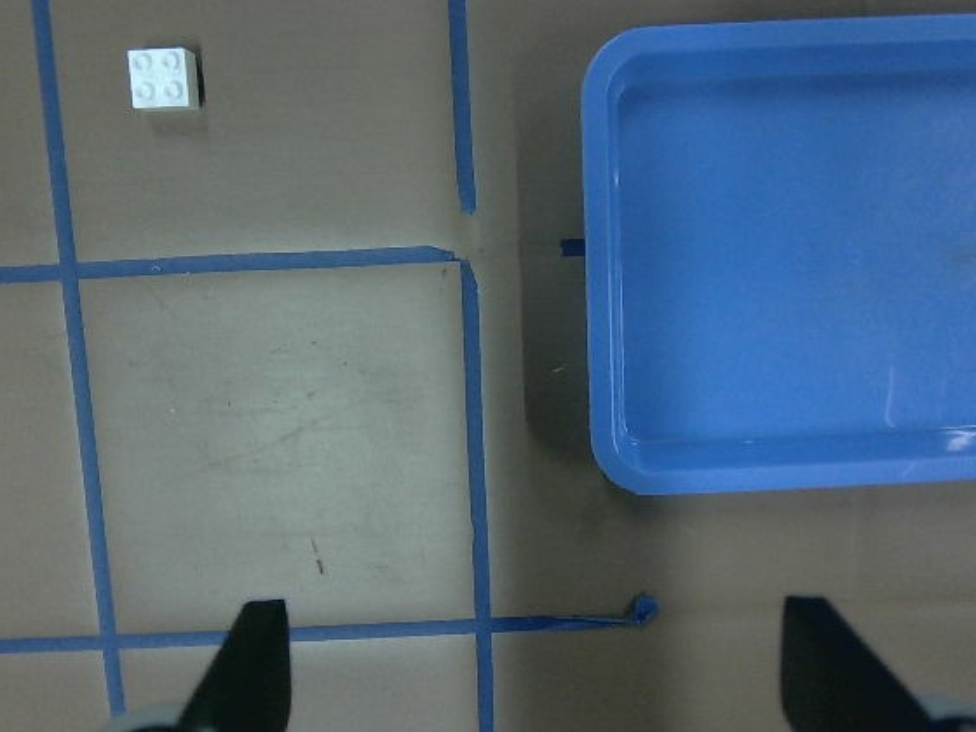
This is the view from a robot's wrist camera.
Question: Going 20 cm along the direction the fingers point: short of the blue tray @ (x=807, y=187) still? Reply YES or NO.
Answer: YES

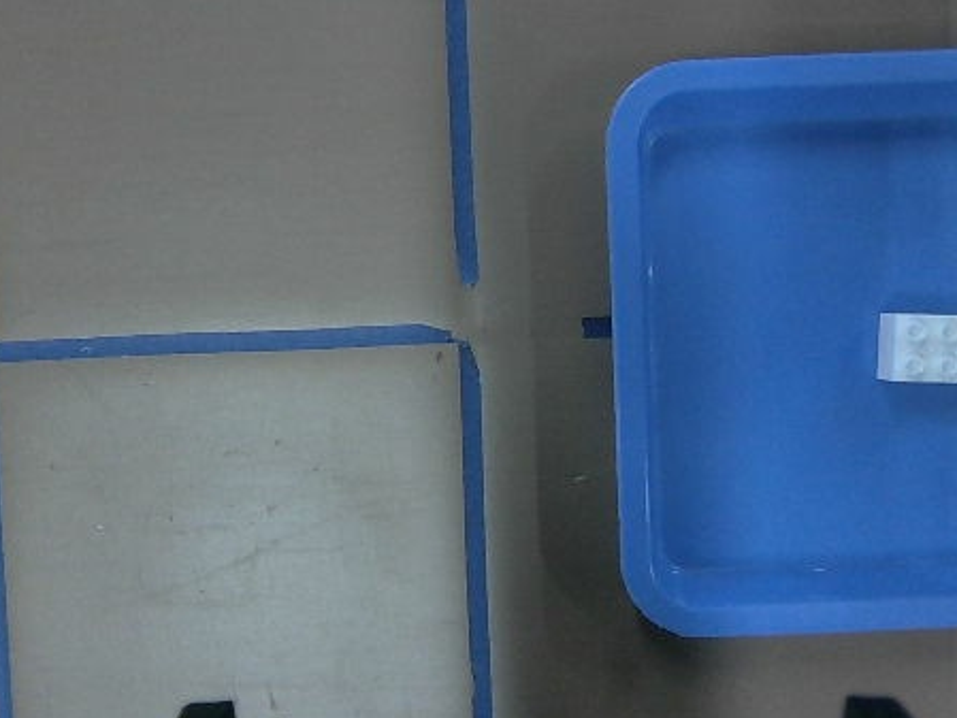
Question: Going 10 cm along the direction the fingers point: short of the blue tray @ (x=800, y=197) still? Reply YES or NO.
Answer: YES

